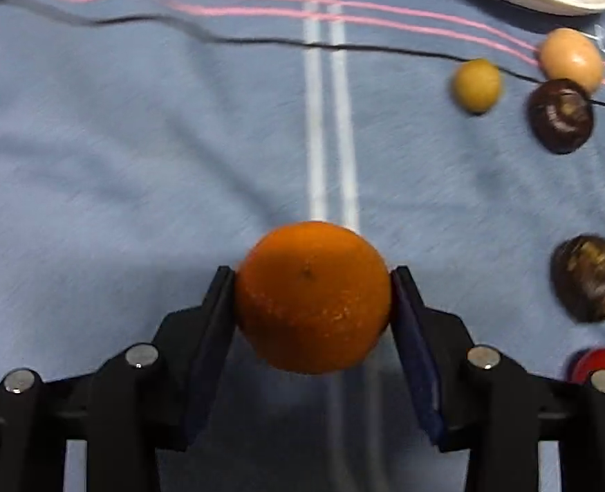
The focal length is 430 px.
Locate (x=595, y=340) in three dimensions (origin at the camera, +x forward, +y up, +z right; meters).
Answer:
(0.165, -0.052, 0.137)

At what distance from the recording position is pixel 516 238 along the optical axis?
0.585 ft

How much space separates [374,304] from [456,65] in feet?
0.522

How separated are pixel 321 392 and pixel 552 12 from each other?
259mm

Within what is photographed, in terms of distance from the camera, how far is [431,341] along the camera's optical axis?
3.46 inches

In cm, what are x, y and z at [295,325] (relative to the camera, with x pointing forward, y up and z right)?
(10.6, -2.0, -0.2)

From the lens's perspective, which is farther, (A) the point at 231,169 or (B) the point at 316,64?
(B) the point at 316,64

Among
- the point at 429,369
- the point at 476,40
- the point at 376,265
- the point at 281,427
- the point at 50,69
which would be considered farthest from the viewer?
the point at 476,40

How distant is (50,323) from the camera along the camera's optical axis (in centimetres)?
13.5

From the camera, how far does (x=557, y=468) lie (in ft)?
0.460

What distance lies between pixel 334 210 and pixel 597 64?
18.7 centimetres

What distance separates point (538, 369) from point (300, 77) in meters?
0.171

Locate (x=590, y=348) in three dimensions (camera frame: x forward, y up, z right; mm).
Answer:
(163, -55, 133)

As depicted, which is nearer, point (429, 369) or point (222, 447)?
point (429, 369)

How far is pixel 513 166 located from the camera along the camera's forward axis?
0.190 meters

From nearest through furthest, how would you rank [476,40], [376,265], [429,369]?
[429,369] → [376,265] → [476,40]

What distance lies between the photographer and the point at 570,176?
0.194 meters

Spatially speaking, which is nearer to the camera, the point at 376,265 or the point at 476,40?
the point at 376,265

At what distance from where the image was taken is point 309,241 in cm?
11.5

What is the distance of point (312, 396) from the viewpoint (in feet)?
0.469

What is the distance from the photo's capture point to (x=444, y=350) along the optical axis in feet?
0.279

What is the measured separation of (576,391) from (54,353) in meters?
0.157

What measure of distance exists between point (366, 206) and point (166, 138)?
8.6cm
